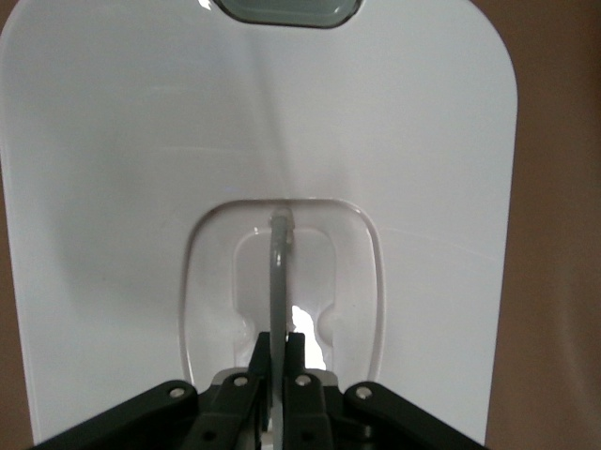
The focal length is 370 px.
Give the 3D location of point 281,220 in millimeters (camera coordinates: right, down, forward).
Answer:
(-12, -4, 192)

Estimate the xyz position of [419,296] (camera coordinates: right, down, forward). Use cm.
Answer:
(6.7, 3.9, 21.1)

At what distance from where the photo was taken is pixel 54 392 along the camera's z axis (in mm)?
198

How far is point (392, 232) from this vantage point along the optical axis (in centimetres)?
20.6

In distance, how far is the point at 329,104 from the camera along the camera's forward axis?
0.19 m

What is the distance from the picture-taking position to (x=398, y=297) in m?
0.21

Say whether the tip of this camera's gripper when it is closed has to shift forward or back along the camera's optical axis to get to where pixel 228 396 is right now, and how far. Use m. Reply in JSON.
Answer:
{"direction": "back", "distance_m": 0.054}

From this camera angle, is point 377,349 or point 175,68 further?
point 377,349

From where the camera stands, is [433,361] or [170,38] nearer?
[170,38]

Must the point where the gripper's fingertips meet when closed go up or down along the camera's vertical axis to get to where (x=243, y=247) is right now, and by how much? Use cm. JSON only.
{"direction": "up", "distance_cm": 5.2}

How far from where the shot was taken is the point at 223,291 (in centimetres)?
19.9

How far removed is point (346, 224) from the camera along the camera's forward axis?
0.667 ft

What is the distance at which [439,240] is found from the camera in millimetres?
208

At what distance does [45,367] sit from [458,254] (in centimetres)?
23.8

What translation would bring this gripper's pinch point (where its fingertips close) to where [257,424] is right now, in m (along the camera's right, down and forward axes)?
(-0.005, 0.002, -0.046)

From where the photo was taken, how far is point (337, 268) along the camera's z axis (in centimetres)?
20.5

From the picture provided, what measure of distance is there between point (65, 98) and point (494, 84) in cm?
21.8

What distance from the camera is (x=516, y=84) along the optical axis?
197mm

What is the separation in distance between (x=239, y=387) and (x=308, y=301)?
93mm

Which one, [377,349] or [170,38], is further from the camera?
[377,349]

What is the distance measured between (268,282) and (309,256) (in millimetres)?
27

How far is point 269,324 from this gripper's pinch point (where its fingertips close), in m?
0.04

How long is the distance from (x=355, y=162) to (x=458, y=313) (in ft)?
0.36

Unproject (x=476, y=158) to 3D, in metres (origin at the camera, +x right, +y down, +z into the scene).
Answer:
(0.096, -0.039, 0.201)

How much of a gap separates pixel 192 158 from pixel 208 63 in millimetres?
48
